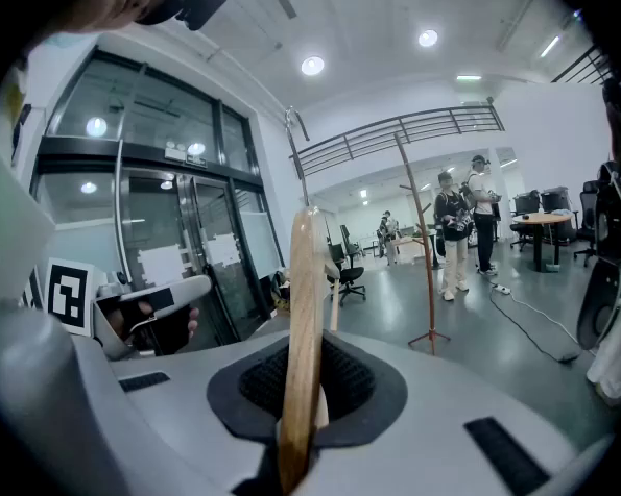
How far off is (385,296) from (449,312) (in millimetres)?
1161

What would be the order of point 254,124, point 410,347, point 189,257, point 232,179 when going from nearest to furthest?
point 410,347 < point 189,257 < point 232,179 < point 254,124

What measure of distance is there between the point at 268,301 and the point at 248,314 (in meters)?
0.523

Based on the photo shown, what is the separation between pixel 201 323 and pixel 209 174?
7.509 ft

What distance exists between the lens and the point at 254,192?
11.172ft

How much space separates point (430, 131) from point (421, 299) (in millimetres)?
4402

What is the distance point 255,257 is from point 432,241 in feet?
12.086

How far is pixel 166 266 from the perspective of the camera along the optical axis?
149.8 centimetres

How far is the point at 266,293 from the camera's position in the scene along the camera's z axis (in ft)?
9.701

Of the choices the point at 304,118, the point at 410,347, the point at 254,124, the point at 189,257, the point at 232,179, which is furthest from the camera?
the point at 304,118

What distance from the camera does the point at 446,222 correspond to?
1664mm

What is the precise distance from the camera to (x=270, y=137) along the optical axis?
3.678 meters

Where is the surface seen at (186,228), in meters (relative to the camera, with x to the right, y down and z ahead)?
(-1.673, -0.270, 1.809)

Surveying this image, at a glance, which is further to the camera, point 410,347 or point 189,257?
point 189,257

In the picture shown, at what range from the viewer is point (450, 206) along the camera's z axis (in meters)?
1.623

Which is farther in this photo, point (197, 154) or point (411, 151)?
point (411, 151)

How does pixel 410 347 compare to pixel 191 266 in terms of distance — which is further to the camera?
pixel 191 266

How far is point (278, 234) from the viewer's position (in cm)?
353.3

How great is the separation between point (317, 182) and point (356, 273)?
2.893m

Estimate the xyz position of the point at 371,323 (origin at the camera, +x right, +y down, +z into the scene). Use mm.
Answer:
(814, 1014, 1920)

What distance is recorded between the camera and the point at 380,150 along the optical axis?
365.6 cm

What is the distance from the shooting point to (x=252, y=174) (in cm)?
315.9

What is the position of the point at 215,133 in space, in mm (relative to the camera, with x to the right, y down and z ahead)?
(-1929, -2343, 2544)
